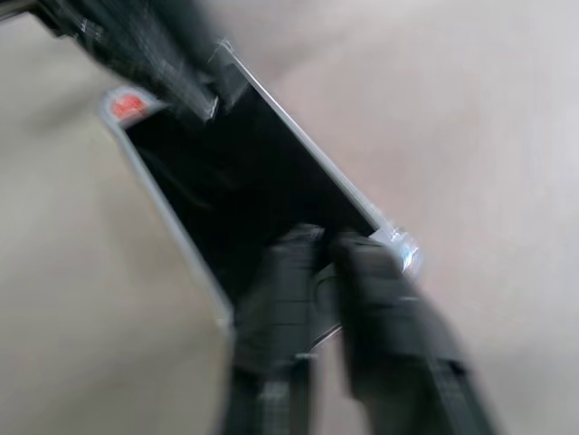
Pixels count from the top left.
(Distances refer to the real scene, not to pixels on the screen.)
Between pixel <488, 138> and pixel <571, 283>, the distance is 5.2 centimetres.
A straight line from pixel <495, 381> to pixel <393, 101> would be 9.5 centimetres long.
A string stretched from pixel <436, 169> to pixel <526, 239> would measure 3.4 centimetres.
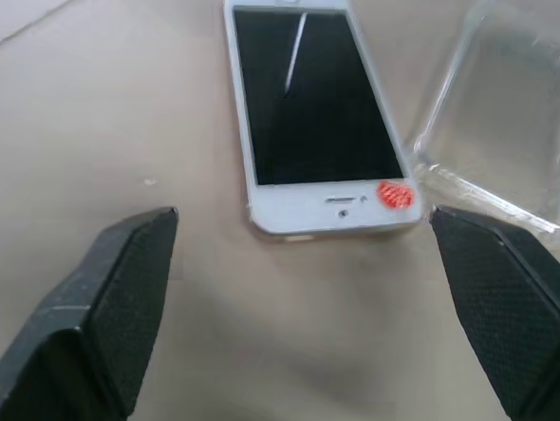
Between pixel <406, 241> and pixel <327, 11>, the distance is 10.2 centimetres.
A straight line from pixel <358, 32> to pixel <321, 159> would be 6.8 centimetres long.
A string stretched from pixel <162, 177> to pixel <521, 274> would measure 9.1 centimetres.
